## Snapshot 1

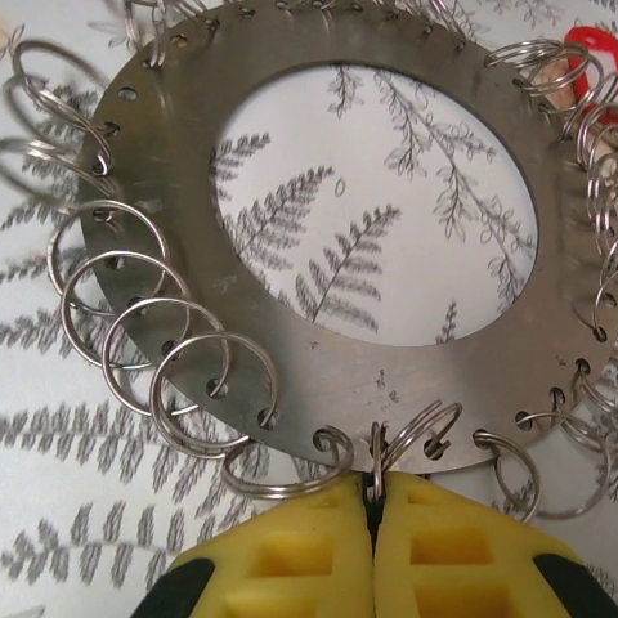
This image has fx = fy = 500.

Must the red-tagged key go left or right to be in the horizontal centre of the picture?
left

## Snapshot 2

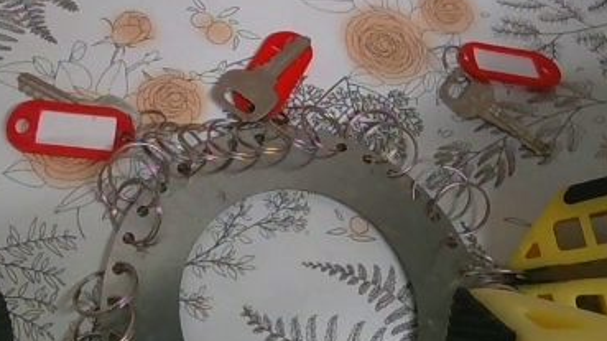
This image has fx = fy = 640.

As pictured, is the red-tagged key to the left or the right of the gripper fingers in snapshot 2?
left

